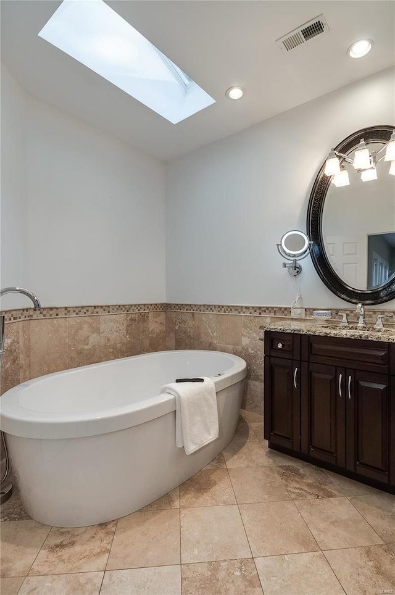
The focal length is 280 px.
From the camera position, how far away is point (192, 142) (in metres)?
3.00

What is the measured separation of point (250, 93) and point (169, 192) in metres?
1.43

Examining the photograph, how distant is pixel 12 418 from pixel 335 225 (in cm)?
244

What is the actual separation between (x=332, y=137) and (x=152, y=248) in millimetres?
2050

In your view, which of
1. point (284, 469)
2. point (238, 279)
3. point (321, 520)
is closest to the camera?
point (321, 520)

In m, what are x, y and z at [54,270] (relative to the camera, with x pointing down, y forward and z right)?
(-0.23, 2.45, -1.23)

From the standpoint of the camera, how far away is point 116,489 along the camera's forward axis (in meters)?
1.44

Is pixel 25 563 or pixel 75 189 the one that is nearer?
pixel 25 563

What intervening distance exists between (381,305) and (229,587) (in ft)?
6.04

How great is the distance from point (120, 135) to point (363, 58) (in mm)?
2111

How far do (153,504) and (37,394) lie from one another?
3.21 ft

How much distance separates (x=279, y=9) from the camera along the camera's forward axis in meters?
1.60

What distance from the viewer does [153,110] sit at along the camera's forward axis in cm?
244

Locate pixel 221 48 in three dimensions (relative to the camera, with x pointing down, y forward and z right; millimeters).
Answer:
(-1610, 1835, 154)

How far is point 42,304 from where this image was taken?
7.72 feet

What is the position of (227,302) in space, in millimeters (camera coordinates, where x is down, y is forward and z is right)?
(48, 2914, 307)

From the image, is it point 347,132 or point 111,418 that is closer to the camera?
point 111,418

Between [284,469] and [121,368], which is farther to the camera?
[121,368]

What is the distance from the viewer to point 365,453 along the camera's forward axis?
164 centimetres

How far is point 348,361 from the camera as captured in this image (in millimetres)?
1715

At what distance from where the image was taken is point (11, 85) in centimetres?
205

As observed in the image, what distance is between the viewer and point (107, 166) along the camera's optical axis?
284 centimetres

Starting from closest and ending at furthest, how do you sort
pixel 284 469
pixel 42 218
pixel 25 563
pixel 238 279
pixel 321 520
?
pixel 25 563
pixel 321 520
pixel 284 469
pixel 42 218
pixel 238 279
